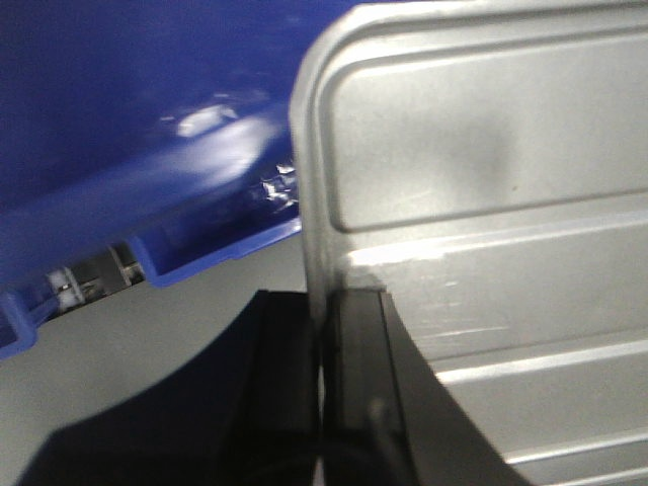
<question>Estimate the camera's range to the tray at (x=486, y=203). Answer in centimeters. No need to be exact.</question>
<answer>Approx. 13 centimeters</answer>
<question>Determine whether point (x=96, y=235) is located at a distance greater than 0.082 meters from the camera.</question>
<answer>Yes</answer>
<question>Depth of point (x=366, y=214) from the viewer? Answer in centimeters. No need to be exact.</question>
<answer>Approx. 12 centimeters</answer>
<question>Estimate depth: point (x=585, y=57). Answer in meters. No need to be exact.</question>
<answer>Approx. 0.12 meters</answer>
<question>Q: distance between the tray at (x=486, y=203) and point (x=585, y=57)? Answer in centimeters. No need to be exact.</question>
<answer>Approx. 4 centimeters</answer>
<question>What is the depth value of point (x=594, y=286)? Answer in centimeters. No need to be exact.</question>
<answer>Approx. 14 centimeters</answer>
